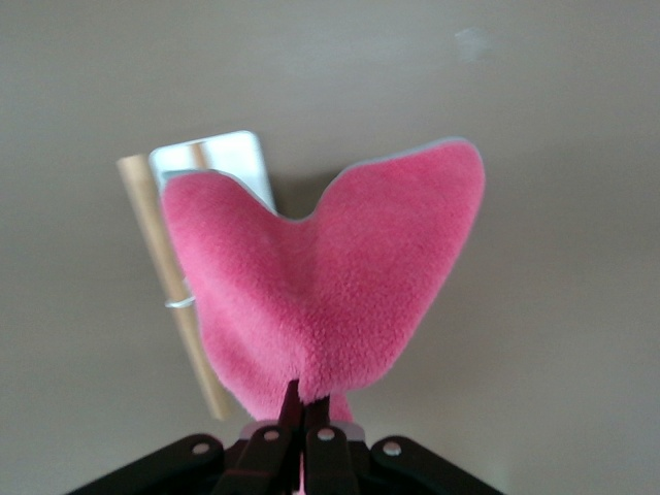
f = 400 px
Along the viewing direction, how far away is the cloth at (x=330, y=279)? Round it.

17 cm

How far into the scene is the spot at (x=155, y=244), counting from the camera? Round it.

31 cm

Give me the range from the camera to the spot at (x=348, y=302). Round it.

16 cm

the spot at (x=468, y=404) further than 100 cm from cam
Answer yes or no.

no

How far away does the spot at (x=189, y=87) sit from the point where this was shot? Round it.

39 cm

So is the spot at (x=639, y=354) further from the camera than 100 cm, would you say? Answer yes or no.

no

What's the depth of the spot at (x=77, y=38) in this frame? Round it.

37 cm

How far into the scene is the spot at (x=405, y=45), counting from the camera? Round it.

38 cm

